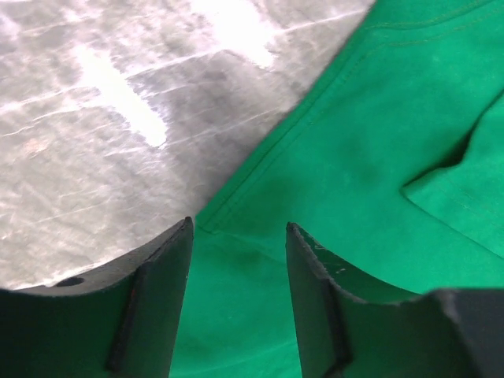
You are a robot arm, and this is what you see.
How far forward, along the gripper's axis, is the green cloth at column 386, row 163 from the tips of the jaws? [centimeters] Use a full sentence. Looking down the gripper's axis, the fingertips are behind the green cloth at column 386, row 163 by 4.4 centimeters.
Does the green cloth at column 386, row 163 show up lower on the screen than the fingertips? No.
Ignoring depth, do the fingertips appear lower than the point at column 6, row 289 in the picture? No.
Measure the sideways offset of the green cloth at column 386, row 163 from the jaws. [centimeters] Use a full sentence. Centering the tool tip on the green cloth at column 386, row 163 calls for a sideways translation of 8.3 centimeters to the right.
